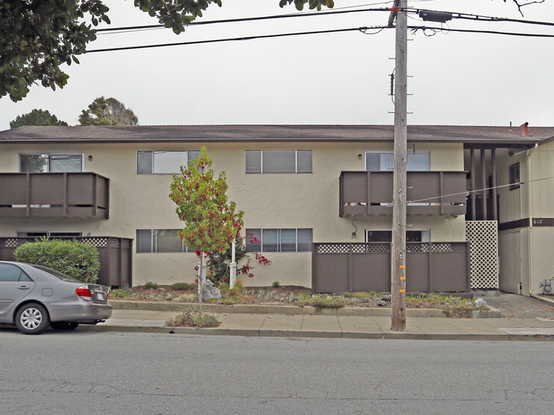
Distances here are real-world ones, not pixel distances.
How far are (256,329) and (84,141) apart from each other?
36.3 ft

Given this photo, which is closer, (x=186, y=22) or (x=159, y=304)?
(x=186, y=22)

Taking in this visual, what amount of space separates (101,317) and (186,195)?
3538mm

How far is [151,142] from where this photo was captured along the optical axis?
2211 centimetres

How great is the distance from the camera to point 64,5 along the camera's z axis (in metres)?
5.13

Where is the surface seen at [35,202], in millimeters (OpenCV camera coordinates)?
(-7622, -152, 21465)

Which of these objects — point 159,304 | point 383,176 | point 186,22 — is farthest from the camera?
point 383,176

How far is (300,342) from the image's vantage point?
12.6 meters

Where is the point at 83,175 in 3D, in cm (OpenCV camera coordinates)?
(-611, -103, 2128)

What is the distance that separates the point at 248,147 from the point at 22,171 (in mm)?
7717

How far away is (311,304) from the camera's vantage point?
683 inches

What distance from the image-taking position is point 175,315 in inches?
636

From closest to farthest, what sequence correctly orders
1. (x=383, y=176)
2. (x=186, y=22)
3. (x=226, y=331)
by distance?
(x=186, y=22) < (x=226, y=331) < (x=383, y=176)

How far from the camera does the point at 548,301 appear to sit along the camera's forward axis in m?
19.2

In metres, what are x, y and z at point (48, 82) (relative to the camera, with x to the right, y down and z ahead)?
(-1.99, -1.10, 5.91)

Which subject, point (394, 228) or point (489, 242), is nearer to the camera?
point (394, 228)

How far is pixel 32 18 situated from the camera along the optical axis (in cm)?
524

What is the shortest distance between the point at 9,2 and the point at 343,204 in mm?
16193

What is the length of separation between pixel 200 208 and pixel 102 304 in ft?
10.3

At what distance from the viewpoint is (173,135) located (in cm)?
2282

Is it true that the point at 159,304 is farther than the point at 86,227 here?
No

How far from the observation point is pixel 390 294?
19.3 meters

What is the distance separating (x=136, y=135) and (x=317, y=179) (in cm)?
638
